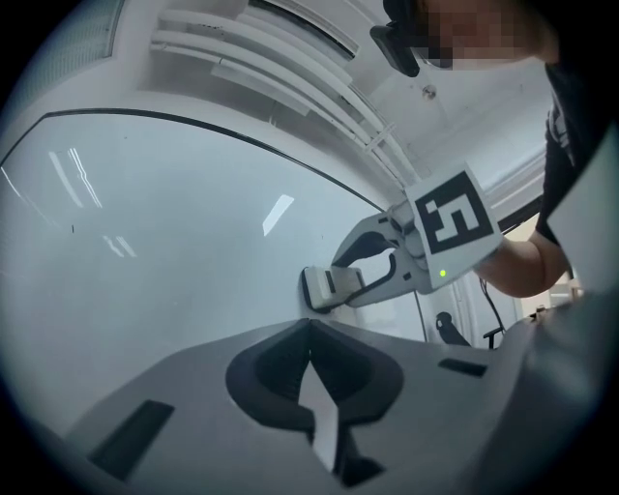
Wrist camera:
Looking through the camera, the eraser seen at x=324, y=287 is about 17cm away.
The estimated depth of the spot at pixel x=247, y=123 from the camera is 80cm.
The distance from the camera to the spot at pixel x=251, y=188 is 21cm.
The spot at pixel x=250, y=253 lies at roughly 17cm from the camera.
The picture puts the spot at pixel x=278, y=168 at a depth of 27cm.
